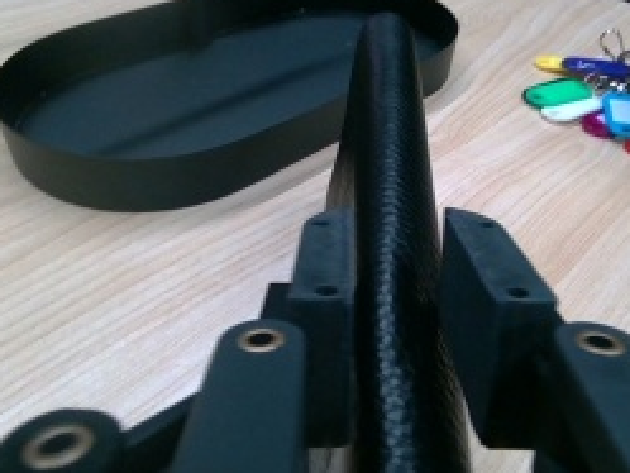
Q: Between the key tags at (616, 112) and the spot at (297, 188), what's the distance? Tell me briefly.
A: They're about 207 millimeters apart.
Q: Depth of the case at (395, 175) from the viewer? Tell me briefly.
A: The depth is 139 millimeters.
Q: Depth ordering question: the spot at (431, 294) in front of the black oval tray at (188, 175) relative to the camera? Write 1 for yes and 0 for no.
A: 1
Q: Which lies at the greater depth: the key tags at (616, 112) or the spot at (287, 8)? Tell me briefly.
A: I'd go with the spot at (287, 8).
Q: Depth-wise, which is further back, the spot at (497, 302) or the spot at (535, 208)? Tell me briefly.
A: The spot at (535, 208), it's more distant.
